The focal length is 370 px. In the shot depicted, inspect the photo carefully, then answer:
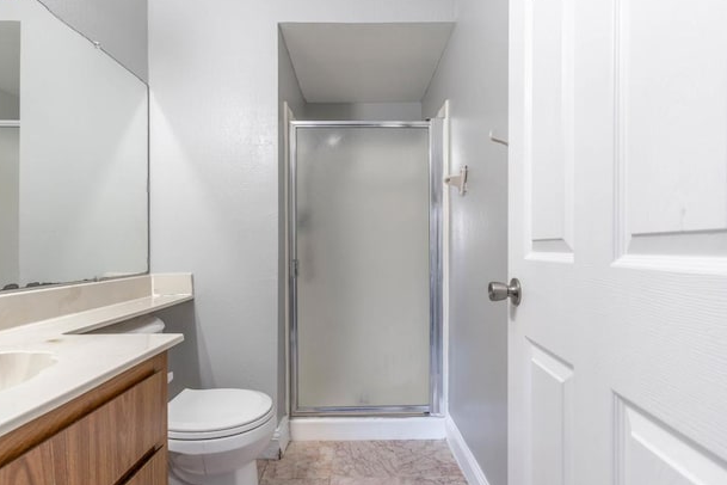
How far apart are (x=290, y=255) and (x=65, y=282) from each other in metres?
1.03

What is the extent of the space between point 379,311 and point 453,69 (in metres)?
1.41

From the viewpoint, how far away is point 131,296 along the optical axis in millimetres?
1742

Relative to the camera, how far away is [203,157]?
1924 mm

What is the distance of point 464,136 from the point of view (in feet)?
5.83

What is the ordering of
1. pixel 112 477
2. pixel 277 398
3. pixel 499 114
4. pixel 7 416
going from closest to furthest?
pixel 7 416, pixel 112 477, pixel 499 114, pixel 277 398

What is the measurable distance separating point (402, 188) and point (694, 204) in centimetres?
184

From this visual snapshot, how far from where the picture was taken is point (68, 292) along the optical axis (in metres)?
1.37

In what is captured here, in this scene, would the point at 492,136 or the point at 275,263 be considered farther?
the point at 275,263

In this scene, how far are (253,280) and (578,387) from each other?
1.61 m

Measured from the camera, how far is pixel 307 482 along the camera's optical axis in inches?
66.7

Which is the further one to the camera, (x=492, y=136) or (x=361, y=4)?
(x=361, y=4)

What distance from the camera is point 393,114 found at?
322cm

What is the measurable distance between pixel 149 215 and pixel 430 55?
1867 mm

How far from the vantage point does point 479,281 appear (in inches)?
61.8

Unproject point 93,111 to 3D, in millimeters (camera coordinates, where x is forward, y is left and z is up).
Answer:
(1569, 1139, 552)

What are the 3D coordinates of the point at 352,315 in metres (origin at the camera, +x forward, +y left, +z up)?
(2.19, 0.06, -0.44)

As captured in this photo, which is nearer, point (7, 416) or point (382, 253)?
point (7, 416)

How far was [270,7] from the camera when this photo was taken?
6.37ft

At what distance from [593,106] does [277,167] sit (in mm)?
1601

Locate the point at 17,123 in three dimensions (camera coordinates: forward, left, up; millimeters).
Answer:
(1195, 1113, 382)

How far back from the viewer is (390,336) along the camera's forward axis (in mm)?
2202

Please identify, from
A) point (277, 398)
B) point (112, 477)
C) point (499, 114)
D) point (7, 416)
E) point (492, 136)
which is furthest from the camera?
point (277, 398)
